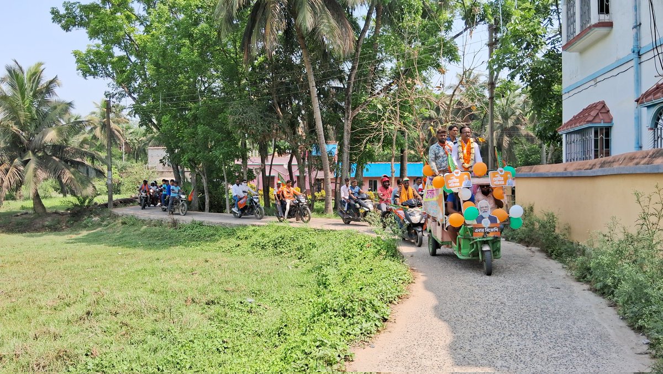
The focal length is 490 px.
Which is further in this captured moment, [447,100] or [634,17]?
[447,100]

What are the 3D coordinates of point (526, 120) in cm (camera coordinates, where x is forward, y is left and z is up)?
(3525, -1394, 471)

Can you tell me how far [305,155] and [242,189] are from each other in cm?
500

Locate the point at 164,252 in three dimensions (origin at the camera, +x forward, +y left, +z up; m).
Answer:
(13.79, 4.65, -1.81)

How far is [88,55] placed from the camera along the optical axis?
2522 cm

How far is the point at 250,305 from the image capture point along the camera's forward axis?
718 centimetres

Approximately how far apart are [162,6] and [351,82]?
10.6 meters

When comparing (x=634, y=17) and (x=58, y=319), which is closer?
(x=58, y=319)

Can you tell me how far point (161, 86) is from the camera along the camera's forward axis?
2245 cm

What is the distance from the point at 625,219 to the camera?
7.19 m

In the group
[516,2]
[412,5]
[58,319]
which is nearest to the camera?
[58,319]

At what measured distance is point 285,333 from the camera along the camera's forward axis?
557 centimetres

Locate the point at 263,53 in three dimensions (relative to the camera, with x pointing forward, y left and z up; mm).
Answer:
(20297, 2805, 5484)

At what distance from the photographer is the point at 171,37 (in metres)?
21.3

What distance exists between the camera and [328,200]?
19.8m

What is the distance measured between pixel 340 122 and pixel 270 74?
3694 millimetres

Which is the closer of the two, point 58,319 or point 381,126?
point 58,319

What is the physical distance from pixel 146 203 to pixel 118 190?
2068 centimetres

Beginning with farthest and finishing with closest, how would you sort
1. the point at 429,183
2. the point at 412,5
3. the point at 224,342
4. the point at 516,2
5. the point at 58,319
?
the point at 412,5, the point at 516,2, the point at 429,183, the point at 58,319, the point at 224,342

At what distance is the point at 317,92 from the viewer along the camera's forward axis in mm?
21547

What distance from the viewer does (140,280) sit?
9.56 metres

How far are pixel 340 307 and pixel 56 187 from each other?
3719 centimetres

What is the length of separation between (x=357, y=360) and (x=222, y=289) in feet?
14.7
